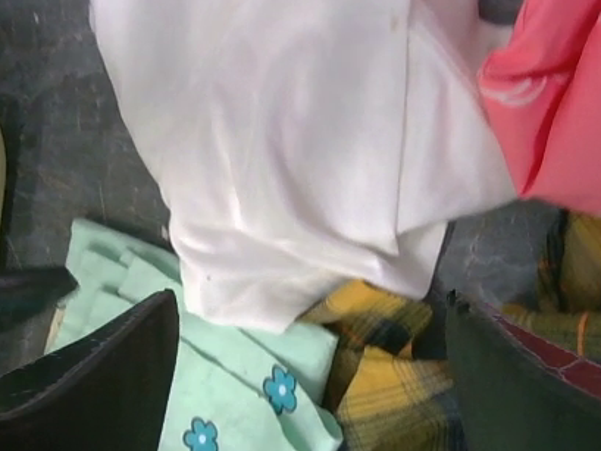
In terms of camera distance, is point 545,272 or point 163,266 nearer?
point 545,272

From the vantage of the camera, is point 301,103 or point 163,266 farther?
point 163,266

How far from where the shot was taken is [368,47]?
0.24 m

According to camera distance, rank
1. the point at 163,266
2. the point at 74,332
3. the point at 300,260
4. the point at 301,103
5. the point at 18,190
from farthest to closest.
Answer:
the point at 18,190
the point at 74,332
the point at 163,266
the point at 300,260
the point at 301,103

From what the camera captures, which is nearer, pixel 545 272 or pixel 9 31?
pixel 545 272

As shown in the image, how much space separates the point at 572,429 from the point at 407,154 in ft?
0.57

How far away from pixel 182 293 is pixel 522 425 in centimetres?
24.6

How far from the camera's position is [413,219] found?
246mm

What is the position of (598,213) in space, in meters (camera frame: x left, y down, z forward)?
(-0.116, -0.005, 0.219)

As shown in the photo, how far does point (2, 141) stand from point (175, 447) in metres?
0.21

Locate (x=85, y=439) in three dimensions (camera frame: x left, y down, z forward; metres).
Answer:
(0.034, 0.034, 0.090)

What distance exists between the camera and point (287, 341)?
0.971 ft

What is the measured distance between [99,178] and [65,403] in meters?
0.29

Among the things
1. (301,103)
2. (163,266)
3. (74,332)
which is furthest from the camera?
(74,332)

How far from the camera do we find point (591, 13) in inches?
8.24

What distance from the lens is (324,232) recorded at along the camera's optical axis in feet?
0.85

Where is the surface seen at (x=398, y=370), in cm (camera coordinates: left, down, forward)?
(-4.4, 6.5, 25.4)

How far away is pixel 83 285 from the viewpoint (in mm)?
346

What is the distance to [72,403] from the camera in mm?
85

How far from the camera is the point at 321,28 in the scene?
24.4cm

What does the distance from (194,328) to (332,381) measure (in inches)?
3.20

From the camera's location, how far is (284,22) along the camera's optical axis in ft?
0.82

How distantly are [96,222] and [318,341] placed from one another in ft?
0.53
